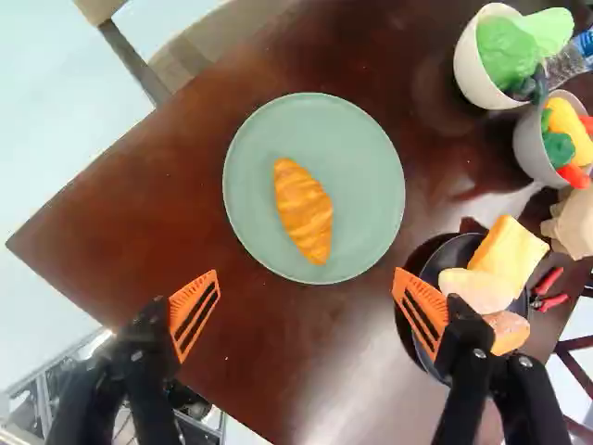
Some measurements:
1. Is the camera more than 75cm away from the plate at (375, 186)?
no
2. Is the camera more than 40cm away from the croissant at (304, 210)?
no
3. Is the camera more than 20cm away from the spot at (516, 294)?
yes
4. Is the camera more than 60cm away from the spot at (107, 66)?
yes
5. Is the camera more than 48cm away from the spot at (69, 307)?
yes
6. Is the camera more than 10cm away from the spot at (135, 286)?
yes
